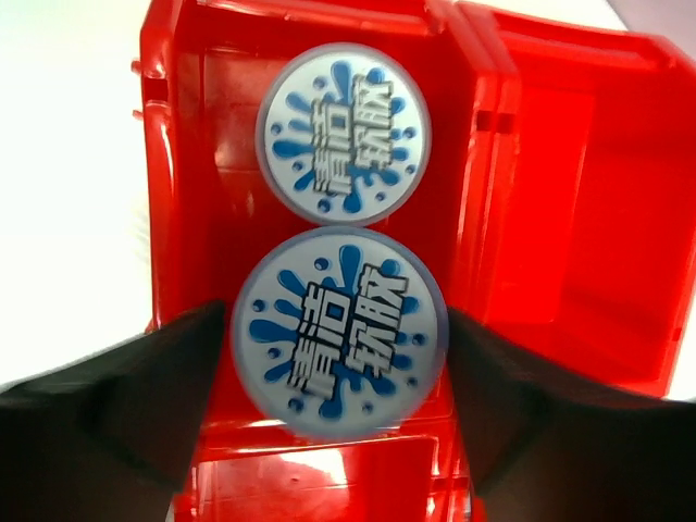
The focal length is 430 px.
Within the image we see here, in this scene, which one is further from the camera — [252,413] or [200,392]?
[252,413]

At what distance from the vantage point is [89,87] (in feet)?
0.627

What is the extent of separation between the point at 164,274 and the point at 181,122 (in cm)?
5.2

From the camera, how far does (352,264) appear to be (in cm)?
11.9

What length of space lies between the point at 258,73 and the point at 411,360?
0.157 metres

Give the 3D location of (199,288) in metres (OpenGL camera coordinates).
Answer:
(-0.062, -0.010, -0.179)

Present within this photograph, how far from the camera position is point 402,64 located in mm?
191

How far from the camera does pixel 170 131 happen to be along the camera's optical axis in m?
0.135

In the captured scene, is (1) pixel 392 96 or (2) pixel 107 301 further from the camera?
(2) pixel 107 301

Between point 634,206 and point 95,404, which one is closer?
point 95,404

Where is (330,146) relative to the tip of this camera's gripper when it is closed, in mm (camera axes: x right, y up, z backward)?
(0, 59, -3)

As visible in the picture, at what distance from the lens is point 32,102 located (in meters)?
0.188

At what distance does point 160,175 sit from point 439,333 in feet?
0.333

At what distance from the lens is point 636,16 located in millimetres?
235

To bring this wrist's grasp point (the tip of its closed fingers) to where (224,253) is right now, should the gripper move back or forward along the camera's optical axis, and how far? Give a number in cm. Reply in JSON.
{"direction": "forward", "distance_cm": 7.2}

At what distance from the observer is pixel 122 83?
193 millimetres

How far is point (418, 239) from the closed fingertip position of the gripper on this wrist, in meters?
0.066

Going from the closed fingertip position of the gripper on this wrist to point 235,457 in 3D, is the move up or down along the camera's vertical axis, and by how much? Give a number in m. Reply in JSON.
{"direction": "down", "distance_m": 0.059}

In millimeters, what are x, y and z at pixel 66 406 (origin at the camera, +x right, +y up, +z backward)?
(-43, -21, -64)

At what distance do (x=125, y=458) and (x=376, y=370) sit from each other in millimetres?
65

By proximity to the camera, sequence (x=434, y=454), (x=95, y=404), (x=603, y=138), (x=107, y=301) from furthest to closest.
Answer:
1. (x=603, y=138)
2. (x=107, y=301)
3. (x=434, y=454)
4. (x=95, y=404)

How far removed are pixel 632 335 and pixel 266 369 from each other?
0.203 m

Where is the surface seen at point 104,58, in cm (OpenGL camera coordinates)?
(-10.9, 9.3, -19.0)

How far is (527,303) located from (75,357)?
0.262m

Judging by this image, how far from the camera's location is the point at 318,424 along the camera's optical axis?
11.8 cm

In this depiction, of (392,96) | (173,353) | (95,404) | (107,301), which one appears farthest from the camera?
(107,301)

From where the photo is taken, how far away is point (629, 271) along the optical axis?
22.6 centimetres
